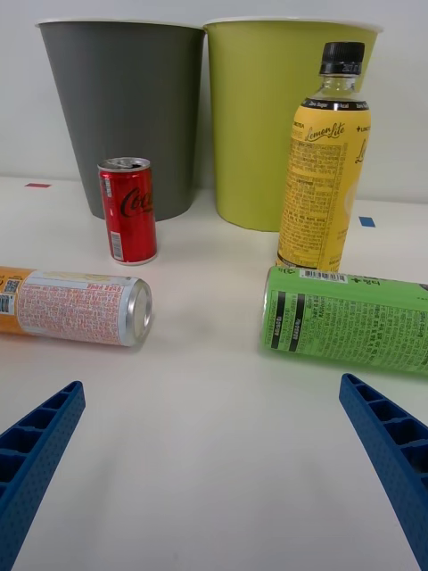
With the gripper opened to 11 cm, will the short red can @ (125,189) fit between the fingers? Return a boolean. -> true
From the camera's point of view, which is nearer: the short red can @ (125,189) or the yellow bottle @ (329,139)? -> yellow bottle
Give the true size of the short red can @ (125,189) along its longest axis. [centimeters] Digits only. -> 11.3
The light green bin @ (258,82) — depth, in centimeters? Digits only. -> 36.4
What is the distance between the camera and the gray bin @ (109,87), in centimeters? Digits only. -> 38.3
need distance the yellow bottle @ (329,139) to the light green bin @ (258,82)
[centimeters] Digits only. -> 14.2
